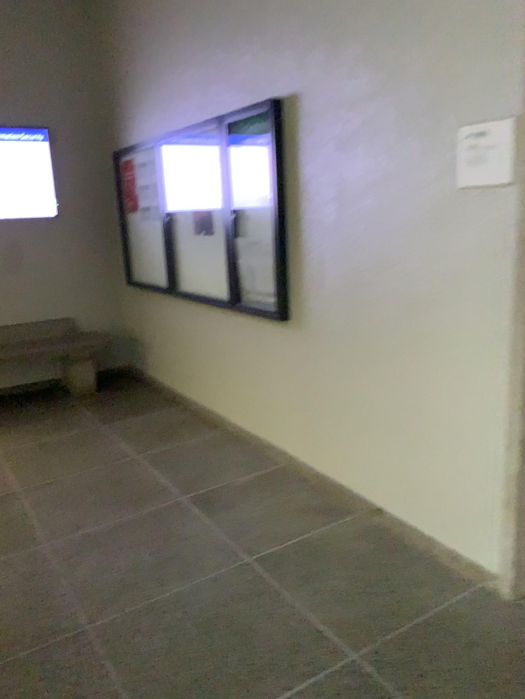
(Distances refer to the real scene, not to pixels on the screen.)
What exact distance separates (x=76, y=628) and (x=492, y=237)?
2.03 m

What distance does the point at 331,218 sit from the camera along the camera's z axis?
2.73 meters

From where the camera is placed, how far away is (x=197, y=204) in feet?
12.7

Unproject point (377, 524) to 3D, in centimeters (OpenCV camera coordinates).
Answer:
(54, 85, 269)

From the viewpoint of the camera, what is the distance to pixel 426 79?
2.13 metres

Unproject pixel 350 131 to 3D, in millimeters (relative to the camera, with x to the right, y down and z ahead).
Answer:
(385, -917, 2523)

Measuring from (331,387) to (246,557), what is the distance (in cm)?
93

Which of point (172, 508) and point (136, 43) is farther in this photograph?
point (136, 43)

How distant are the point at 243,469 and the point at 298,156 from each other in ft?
5.72

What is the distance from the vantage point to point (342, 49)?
2498mm

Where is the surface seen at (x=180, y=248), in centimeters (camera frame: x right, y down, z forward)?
(-59, -68, 422)

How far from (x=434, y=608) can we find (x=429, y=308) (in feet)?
3.67

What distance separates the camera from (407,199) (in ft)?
7.56

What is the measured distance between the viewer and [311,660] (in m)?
1.90

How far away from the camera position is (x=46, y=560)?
2.53 metres

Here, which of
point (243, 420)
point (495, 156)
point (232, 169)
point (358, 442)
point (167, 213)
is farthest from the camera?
point (167, 213)

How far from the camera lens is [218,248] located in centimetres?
372

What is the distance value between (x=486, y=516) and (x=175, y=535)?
1360mm

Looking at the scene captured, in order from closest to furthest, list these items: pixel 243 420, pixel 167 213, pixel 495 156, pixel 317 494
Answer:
pixel 495 156 → pixel 317 494 → pixel 243 420 → pixel 167 213

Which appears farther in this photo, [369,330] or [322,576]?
[369,330]

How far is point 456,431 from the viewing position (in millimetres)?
2271

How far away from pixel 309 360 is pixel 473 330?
1.10 m

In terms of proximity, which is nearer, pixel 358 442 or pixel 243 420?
pixel 358 442
